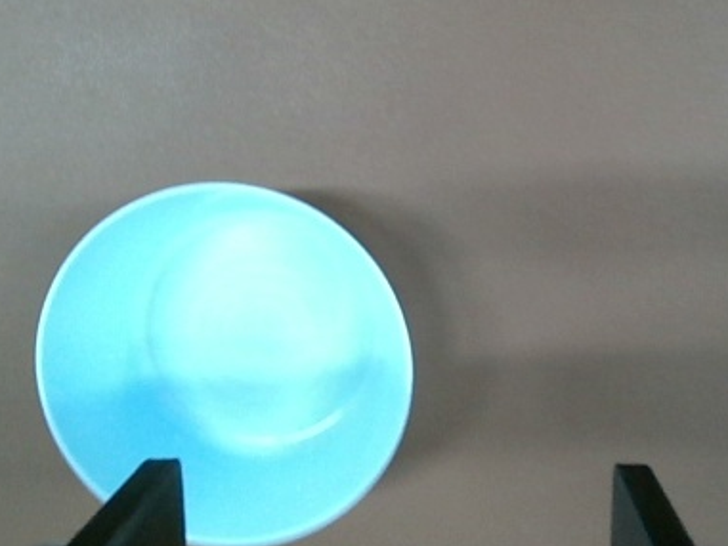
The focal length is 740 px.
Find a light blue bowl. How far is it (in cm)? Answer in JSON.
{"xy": [222, 333], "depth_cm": 27.0}
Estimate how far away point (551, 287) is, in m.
0.274
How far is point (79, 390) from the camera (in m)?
0.244
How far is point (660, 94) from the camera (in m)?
0.267
